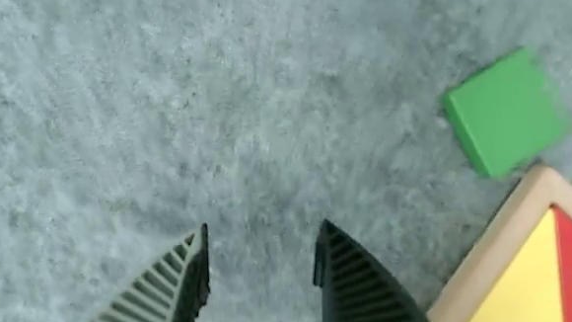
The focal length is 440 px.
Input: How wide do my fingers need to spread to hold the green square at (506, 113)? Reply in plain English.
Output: The green square at (506, 113) is approximately 3.9 cm in width.
